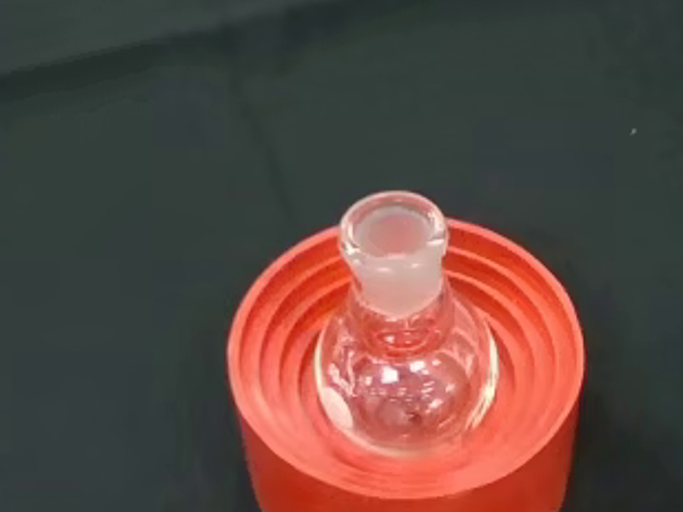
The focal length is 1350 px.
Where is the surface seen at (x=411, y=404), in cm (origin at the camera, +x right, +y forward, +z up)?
(1.8, 35.2, -3.9)

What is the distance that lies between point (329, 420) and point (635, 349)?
0.361 feet

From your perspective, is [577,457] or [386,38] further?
[386,38]

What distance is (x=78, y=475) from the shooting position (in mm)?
396

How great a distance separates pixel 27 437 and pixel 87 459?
2.1 centimetres

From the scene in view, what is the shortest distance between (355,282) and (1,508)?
0.134m

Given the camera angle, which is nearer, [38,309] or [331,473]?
[331,473]

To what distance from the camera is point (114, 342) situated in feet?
1.404

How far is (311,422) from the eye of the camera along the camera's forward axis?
35.7 cm

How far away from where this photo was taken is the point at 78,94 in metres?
0.507

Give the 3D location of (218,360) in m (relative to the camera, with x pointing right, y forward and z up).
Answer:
(-0.038, 0.421, -0.033)

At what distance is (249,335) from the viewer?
0.368 meters

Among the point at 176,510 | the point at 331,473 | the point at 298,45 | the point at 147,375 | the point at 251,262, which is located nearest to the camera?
the point at 331,473

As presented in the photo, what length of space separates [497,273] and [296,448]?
0.255ft

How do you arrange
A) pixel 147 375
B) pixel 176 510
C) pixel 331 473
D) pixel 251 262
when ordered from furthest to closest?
pixel 251 262 → pixel 147 375 → pixel 176 510 → pixel 331 473

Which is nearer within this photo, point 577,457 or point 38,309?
point 577,457

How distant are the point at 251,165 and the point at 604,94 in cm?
13.0

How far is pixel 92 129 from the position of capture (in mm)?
494

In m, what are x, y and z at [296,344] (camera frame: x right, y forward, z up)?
(-0.013, 0.375, -0.025)

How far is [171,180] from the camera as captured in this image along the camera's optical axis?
47.5 cm

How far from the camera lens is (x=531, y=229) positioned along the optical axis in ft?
1.477

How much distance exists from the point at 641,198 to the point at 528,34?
0.306 ft

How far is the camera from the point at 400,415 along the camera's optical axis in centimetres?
35.3
